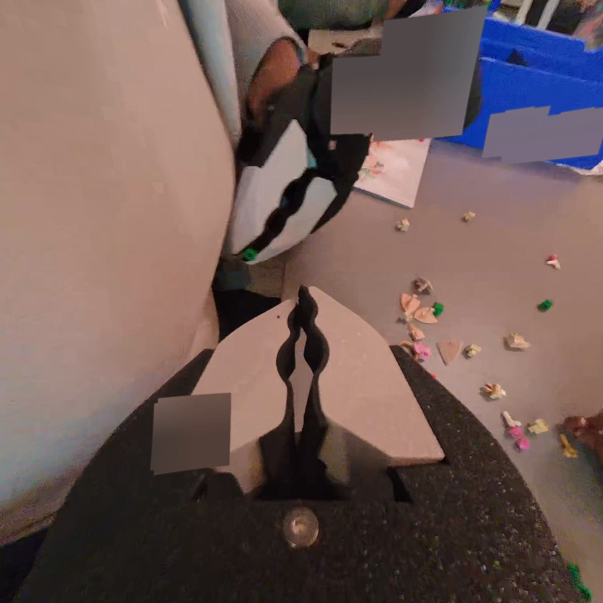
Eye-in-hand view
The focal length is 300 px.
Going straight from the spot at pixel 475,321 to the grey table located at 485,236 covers 0.131 m.
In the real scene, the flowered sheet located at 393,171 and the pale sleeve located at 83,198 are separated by 0.371 m, point to point.
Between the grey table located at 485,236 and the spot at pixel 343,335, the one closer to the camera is the spot at pixel 343,335.
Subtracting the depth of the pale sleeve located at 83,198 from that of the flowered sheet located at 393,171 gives 0.296 m.
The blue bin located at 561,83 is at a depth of 0.390 m.
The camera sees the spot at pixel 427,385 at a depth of 0.080 m.
